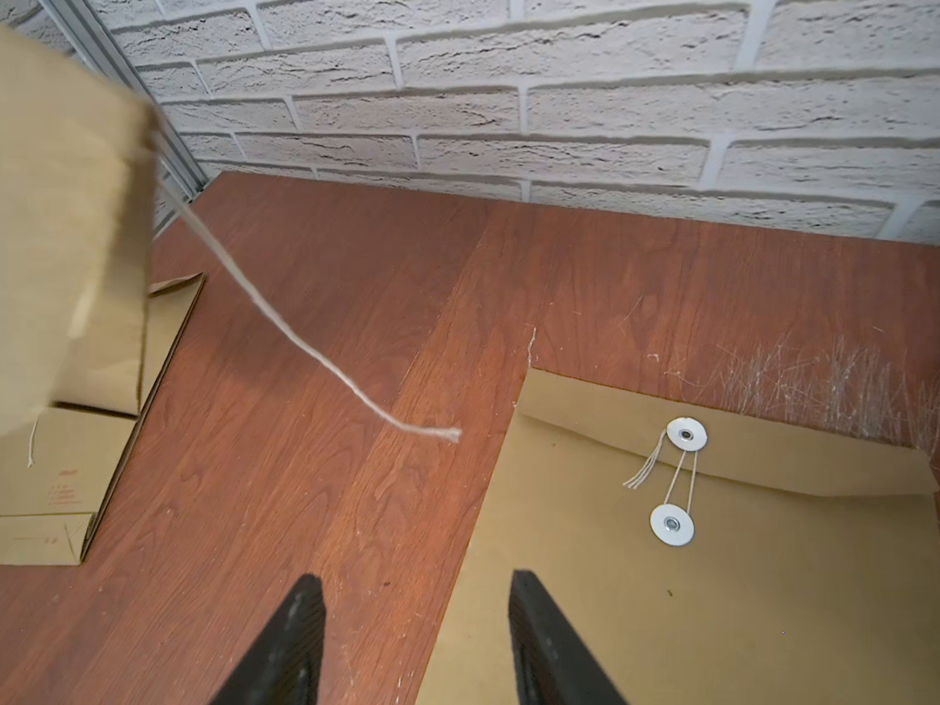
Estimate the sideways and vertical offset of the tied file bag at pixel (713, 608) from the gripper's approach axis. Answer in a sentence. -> The in-plane displacement from the gripper axis to the tied file bag at pixel (713, 608) amounts to 16.6 centimeters right and 13.4 centimeters down.
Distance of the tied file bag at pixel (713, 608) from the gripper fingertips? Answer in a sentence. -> From the fingertips, the distance to the tied file bag at pixel (713, 608) comes to 23.2 centimeters.
